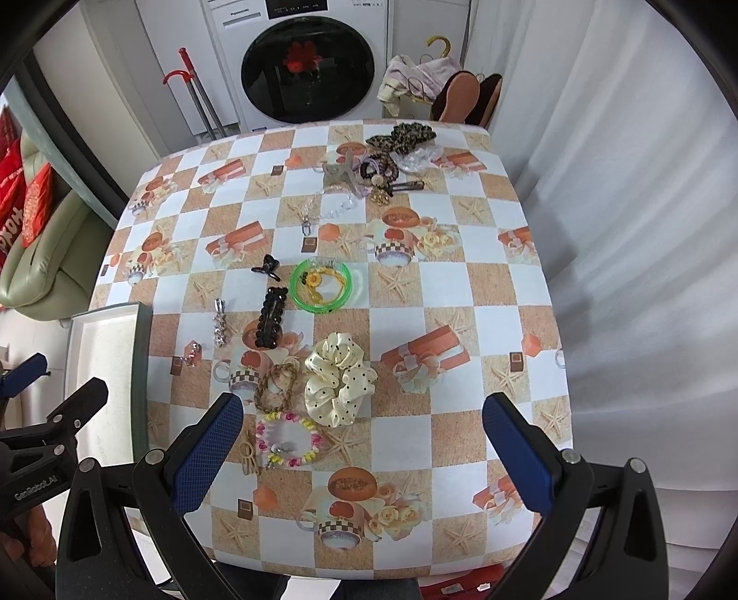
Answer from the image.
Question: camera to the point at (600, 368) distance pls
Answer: It's roughly 395 millimetres from the lens.

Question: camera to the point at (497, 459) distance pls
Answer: It's roughly 274 millimetres from the lens.

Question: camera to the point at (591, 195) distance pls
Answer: It's roughly 374 millimetres from the lens.

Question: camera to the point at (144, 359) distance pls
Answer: It's roughly 316 millimetres from the lens.

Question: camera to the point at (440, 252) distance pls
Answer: It's roughly 369 millimetres from the lens.

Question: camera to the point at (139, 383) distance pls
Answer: It's roughly 297 millimetres from the lens.

